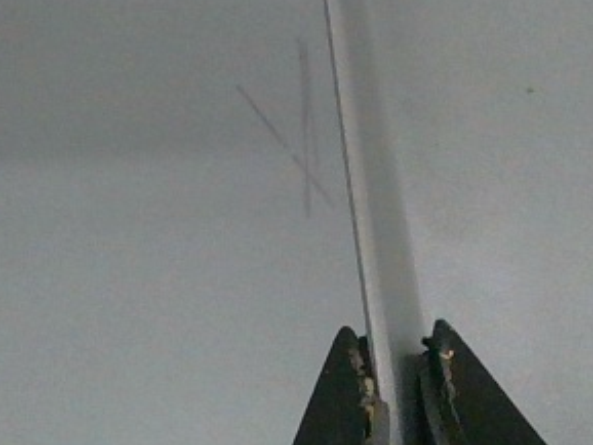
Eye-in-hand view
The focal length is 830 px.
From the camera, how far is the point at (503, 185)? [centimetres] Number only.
11.8
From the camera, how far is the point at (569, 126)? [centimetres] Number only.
12.3
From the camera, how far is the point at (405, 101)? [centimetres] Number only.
12.4
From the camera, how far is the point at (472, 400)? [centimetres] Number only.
8.2
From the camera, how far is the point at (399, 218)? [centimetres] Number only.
11.5
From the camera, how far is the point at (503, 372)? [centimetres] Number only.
10.6
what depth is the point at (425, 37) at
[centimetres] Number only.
13.0
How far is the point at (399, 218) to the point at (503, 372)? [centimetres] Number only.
2.5
